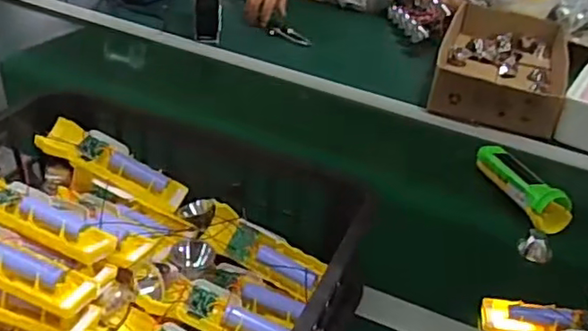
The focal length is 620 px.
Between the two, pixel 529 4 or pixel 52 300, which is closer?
pixel 52 300

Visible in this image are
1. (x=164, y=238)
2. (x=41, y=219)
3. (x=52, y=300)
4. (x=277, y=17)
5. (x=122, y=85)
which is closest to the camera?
(x=52, y=300)

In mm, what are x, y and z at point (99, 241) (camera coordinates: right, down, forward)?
(-171, 67, 561)

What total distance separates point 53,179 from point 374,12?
36.96 inches

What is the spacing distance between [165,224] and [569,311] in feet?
1.443

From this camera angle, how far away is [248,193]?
0.690 m

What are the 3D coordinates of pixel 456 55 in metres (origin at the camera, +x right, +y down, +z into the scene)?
(0.325, -0.221, 1.220)

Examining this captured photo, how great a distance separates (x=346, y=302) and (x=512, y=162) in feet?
1.279

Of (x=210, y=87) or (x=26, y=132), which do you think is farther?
(x=210, y=87)

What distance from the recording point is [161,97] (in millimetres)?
1416

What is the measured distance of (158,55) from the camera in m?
1.343

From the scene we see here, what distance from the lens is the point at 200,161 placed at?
0.699 m

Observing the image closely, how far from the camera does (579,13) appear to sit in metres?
1.365

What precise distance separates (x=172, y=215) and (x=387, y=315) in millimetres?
254

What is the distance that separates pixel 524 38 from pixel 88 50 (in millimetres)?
968

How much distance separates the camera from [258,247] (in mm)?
635

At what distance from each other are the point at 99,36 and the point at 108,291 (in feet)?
3.179

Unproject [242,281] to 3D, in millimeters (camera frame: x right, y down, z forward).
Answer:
(-51, 116, 628)

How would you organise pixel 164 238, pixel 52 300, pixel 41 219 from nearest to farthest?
pixel 52 300, pixel 41 219, pixel 164 238

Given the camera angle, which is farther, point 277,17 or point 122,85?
point 122,85

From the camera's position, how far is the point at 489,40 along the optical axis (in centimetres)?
127.8

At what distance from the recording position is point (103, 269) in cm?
57.3

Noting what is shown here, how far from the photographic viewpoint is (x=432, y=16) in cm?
127.7
